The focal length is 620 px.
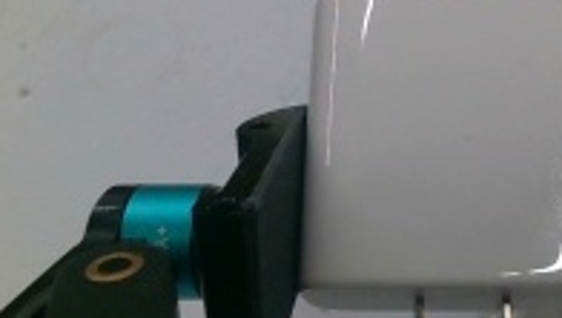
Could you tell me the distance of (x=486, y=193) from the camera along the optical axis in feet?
0.27

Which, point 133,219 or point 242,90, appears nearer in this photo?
point 133,219

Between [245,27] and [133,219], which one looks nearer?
[133,219]

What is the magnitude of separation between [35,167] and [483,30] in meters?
0.25

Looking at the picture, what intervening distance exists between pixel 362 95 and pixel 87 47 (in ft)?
0.89

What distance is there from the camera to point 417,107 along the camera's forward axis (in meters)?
0.09

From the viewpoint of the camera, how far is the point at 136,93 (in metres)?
0.31

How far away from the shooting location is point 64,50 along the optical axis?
33.7 cm

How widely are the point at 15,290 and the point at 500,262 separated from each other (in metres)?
0.23

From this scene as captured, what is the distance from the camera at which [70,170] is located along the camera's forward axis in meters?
0.29

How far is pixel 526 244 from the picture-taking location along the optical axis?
3.07 inches

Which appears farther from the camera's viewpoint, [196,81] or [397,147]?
[196,81]

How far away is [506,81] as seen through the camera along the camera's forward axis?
8.7 cm

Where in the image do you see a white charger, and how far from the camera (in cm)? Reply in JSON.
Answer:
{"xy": [460, 141], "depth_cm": 8.4}

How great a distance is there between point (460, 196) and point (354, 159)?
0.61 inches

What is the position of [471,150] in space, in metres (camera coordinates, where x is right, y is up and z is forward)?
(0.026, 0.001, 0.083)

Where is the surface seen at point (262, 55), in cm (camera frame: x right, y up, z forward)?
(-0.8, 4.9, 30.3)

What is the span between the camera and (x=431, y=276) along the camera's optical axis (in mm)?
79
